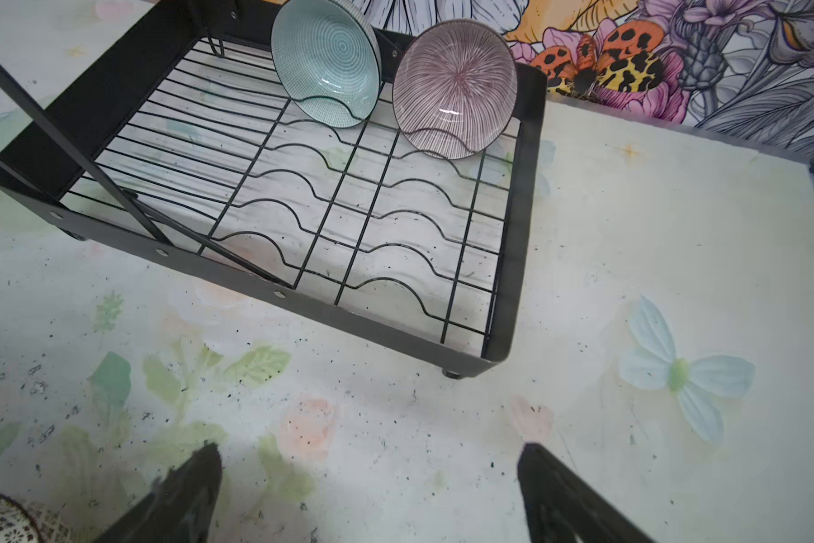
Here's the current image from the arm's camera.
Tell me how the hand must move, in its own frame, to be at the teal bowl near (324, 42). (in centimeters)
The TCP reaches the teal bowl near (324, 42) after a tool-frame translation of 4.3 cm to the left, 15.6 cm up and 31.3 cm forward.
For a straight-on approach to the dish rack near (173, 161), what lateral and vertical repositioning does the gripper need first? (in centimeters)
Jog 20.9 cm to the left and 5.5 cm up.
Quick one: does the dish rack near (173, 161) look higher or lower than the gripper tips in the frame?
The dish rack near (173, 161) is higher in the frame.
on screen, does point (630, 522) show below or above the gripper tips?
In the camera image, point (630, 522) is below the gripper tips.
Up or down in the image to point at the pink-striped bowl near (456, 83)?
Up in the wrist-cam view.
